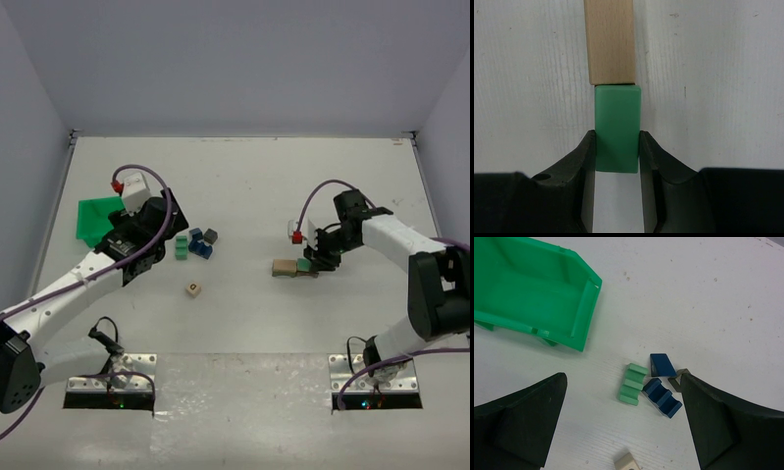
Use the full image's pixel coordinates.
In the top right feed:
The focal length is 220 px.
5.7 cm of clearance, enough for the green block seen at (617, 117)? Yep
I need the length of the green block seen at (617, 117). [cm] 5.8 cm
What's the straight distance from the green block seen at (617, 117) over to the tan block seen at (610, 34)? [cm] 5.1 cm
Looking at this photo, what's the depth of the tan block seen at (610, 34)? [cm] 13.1 cm
